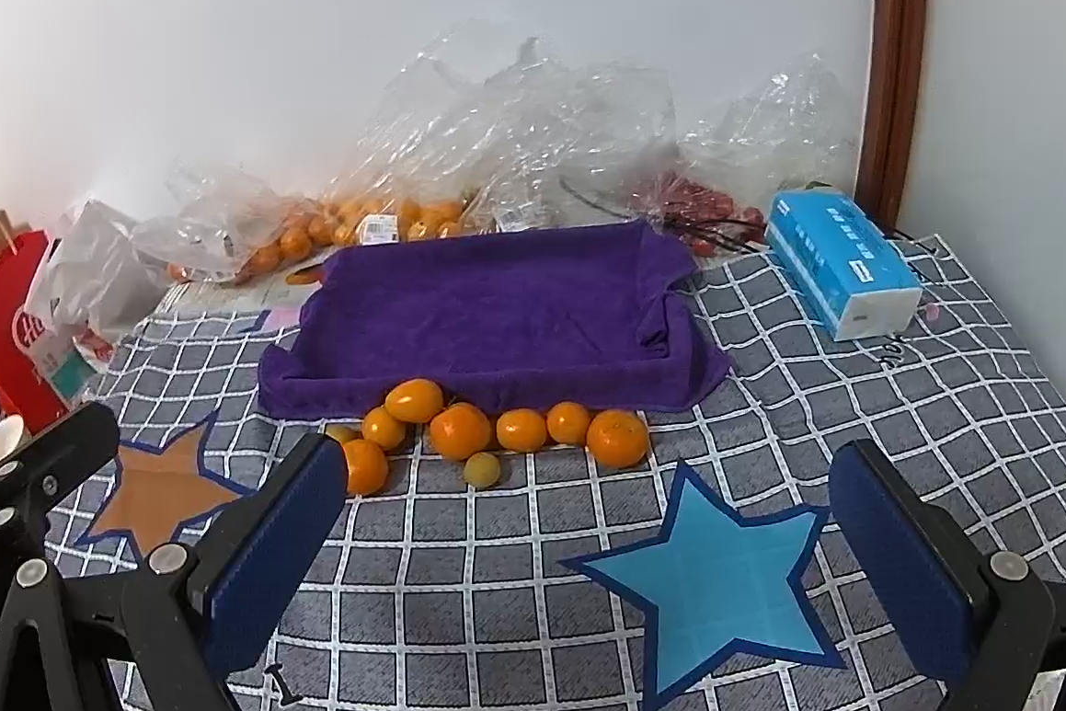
Comparing the blue tissue pack at (855, 285) and the large orange at (615, 434), the physically smaller object is the large orange.
Horizontal move in the image needed to bring the large orange at (615, 434) to the blue tissue pack at (855, 285): right.
In the image, the blue tissue pack at (855, 285) is, relative to the purple towel at (533, 318), on the right.
In this shot, the vertical image direction of the purple towel at (533, 318) with respect to the large orange at (615, 434) is up.
